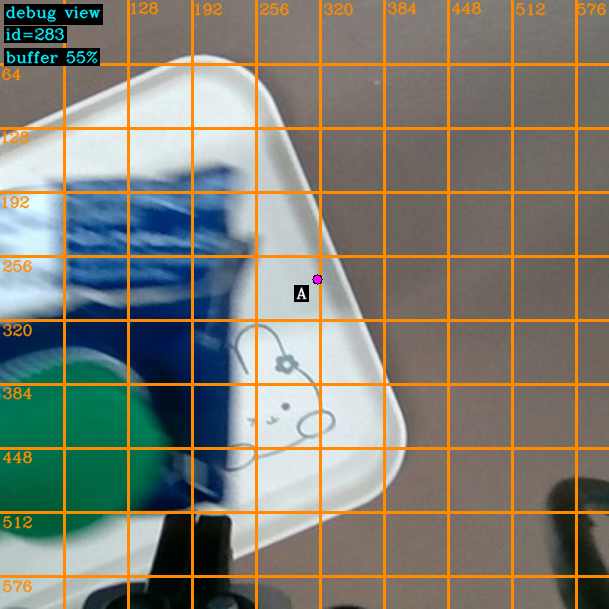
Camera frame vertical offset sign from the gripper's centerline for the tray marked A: Up.
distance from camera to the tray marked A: 0.317 metres.
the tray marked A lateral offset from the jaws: 0.047 metres to the right.
